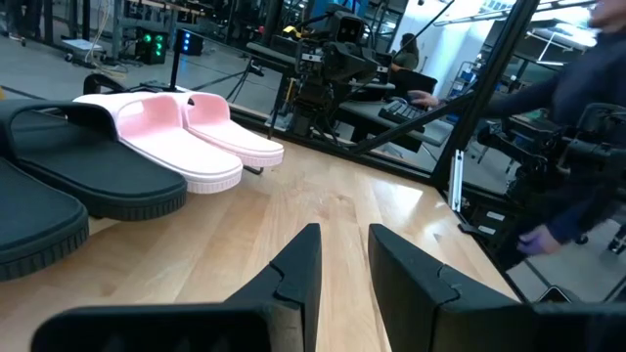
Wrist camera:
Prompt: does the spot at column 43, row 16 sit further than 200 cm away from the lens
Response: yep

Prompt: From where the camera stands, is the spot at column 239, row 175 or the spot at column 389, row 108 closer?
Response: the spot at column 239, row 175

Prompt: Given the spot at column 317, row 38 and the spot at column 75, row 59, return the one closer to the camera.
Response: the spot at column 317, row 38

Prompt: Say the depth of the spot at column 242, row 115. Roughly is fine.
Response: 76 cm

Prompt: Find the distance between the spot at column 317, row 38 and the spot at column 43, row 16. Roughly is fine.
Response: 473 cm

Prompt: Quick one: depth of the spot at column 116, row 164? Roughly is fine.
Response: 29 cm

